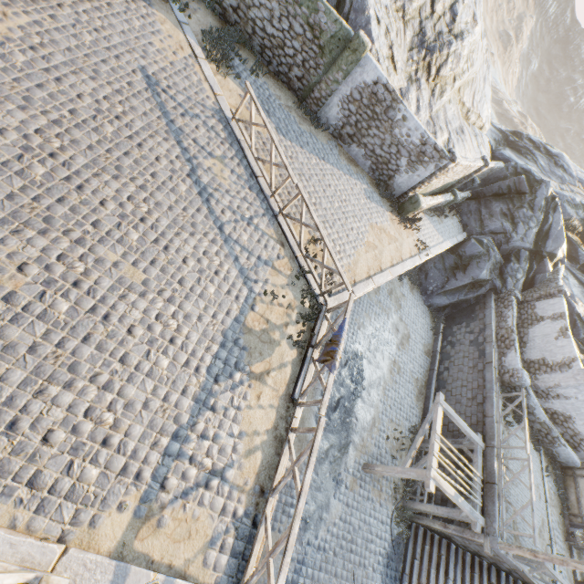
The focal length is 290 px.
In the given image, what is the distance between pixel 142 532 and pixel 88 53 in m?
10.5

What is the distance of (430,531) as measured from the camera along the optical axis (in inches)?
476

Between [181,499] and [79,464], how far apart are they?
1.78 metres

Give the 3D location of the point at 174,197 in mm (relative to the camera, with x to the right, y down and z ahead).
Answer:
(-2932, -2361, 7301)

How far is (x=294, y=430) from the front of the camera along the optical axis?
21.6 feet

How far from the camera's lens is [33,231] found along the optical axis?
529 centimetres

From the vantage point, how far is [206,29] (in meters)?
10.6

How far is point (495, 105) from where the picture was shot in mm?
70312

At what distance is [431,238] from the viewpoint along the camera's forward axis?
16094 millimetres

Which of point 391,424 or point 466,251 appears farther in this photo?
point 466,251

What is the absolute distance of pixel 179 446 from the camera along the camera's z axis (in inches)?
215

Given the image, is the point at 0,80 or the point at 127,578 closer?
the point at 127,578

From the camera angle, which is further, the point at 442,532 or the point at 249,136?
the point at 442,532

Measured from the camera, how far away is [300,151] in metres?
11.4

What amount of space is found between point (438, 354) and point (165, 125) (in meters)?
18.0

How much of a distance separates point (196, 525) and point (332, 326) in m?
5.10

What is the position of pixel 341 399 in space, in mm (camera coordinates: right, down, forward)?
(2136, 4604, 12539)

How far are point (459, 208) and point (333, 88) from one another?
13.7 m

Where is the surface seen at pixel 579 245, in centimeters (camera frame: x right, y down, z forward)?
(2245, -359, 2277)

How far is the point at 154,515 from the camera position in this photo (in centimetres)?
489

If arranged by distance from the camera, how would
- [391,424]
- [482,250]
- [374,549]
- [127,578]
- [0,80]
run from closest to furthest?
1. [127,578]
2. [0,80]
3. [374,549]
4. [391,424]
5. [482,250]

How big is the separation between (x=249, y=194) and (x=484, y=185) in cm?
2018

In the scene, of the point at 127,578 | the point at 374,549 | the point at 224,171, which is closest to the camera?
the point at 127,578
